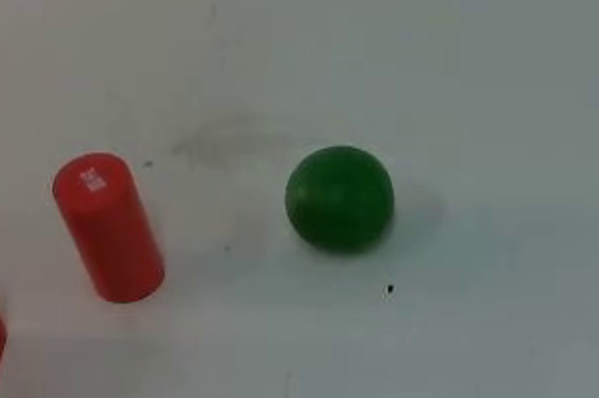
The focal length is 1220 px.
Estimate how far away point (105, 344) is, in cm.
48.0
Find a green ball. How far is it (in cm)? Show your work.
Location: (336, 189)
Endpoints: (286, 200), (392, 200)
Size in pixels = 392 − 286 = 106 px
Physical size ≈ 4.2 cm
Distance from the camera = focal length × physical size ÷ size in pixels = 1220 × 4.2 ÷ 106 = 48.3 cm
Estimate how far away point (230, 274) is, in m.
0.501
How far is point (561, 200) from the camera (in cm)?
52.5
